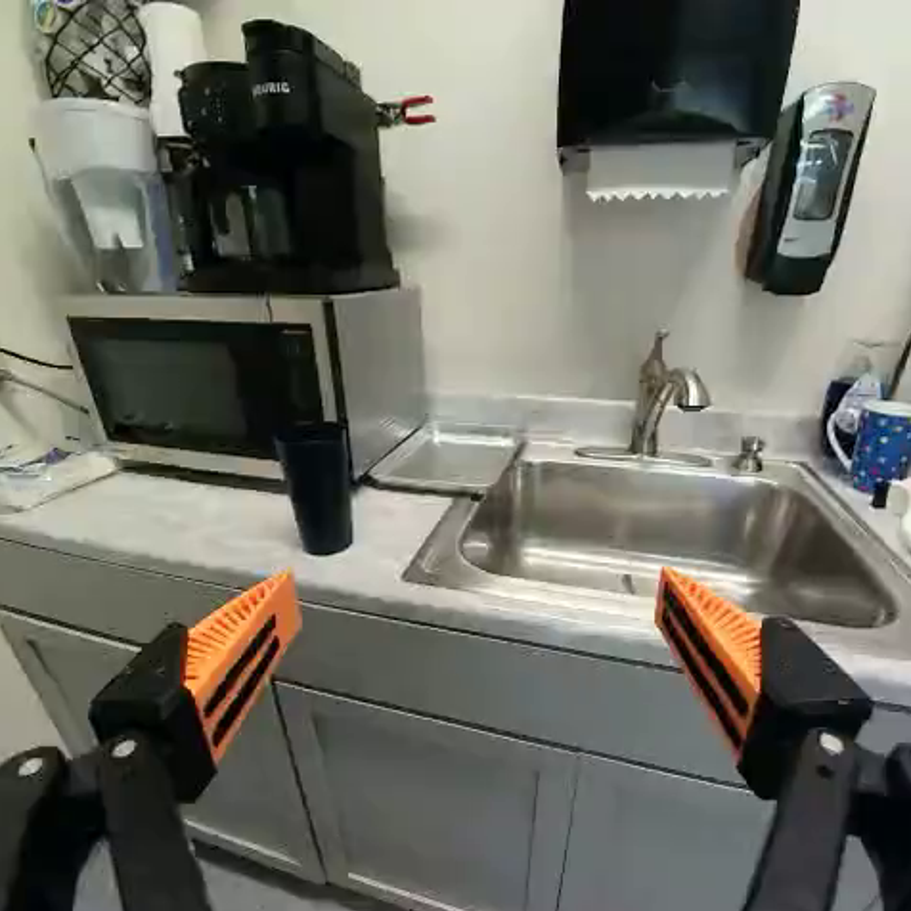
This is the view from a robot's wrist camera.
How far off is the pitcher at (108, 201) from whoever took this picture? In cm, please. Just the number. 69.8
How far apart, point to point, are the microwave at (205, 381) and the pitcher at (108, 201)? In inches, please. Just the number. 12.3
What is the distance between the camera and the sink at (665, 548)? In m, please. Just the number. 0.914
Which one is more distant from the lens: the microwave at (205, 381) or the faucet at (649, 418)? faucet
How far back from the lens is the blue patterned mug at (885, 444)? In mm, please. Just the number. 732
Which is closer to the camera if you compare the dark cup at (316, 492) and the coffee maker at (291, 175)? dark cup
